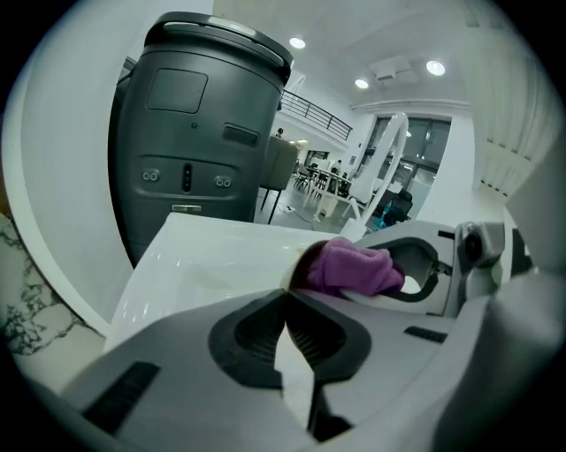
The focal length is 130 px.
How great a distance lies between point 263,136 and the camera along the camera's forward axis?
41.1 centimetres

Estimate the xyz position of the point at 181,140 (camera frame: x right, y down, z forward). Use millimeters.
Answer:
(-279, -232, 276)

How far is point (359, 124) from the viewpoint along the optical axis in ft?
13.818

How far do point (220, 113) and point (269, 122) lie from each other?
0.583ft

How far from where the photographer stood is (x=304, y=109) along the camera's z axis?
12.533ft

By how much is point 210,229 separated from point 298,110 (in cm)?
540.3

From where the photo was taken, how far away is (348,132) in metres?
4.680

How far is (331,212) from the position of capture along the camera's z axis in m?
2.228

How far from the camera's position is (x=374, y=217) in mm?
2705

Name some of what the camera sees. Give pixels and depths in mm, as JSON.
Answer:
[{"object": "cloth", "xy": [349, 264], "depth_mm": 92}, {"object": "dark grey bin", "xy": [199, 132], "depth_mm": 289}]

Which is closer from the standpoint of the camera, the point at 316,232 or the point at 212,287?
the point at 212,287

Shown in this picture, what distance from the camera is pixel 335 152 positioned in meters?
5.095

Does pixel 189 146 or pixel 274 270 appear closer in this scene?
pixel 274 270

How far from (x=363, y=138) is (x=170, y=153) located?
6.038m

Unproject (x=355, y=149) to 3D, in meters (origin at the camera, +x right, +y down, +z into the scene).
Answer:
(2.825, -3.013, 4.514)

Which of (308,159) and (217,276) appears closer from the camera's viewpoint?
(217,276)

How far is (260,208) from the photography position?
1648 mm

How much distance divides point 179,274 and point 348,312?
0.217 metres
